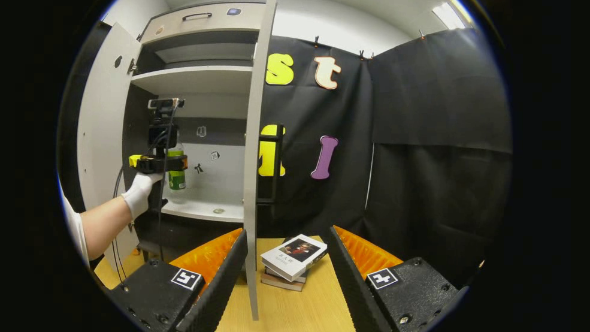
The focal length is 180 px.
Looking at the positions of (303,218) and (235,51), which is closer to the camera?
(235,51)

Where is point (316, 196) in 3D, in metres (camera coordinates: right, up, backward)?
(0.135, -0.212, -1.113)

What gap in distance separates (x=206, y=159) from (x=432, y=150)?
40.92 inches

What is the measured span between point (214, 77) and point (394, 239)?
4.148 feet

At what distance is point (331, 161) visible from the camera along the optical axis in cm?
110.7

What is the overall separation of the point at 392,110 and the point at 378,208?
715 mm

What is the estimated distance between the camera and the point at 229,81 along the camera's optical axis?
0.46 meters

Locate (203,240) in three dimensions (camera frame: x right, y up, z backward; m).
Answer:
(-0.322, -0.299, -0.530)

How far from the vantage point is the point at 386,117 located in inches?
39.28

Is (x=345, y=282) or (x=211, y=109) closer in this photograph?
(x=345, y=282)

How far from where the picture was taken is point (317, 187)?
110.4cm

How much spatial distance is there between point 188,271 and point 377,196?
121.2cm

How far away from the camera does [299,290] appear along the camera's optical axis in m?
0.47

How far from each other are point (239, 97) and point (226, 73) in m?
0.23

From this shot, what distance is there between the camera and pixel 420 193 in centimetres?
78.3

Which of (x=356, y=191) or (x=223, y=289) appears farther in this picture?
(x=356, y=191)

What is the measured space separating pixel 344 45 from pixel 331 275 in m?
1.55

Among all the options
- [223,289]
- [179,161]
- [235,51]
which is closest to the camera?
[223,289]

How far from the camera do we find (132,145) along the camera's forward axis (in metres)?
0.42

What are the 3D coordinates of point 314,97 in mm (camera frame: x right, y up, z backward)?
(117, 450, -989)

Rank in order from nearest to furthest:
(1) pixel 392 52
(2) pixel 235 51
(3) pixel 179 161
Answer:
1. (3) pixel 179 161
2. (2) pixel 235 51
3. (1) pixel 392 52

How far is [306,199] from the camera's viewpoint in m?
1.09

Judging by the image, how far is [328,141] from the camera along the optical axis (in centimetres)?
107.4
